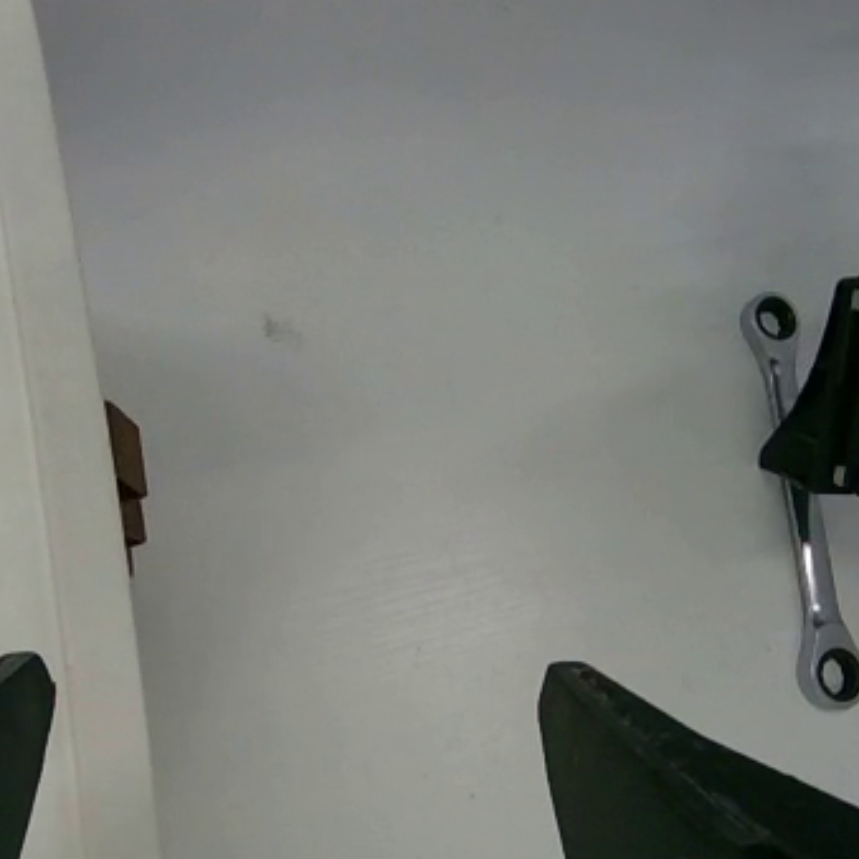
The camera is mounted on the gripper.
Q1. L/R offset to the white container at column 54, row 449 from the tips? Answer in cm. Positive means right.
A1. -5.5

Q2. How far does the hand need to go straight ahead to be even with the white container at column 54, row 449? Answer in cm.
A2. 7.3

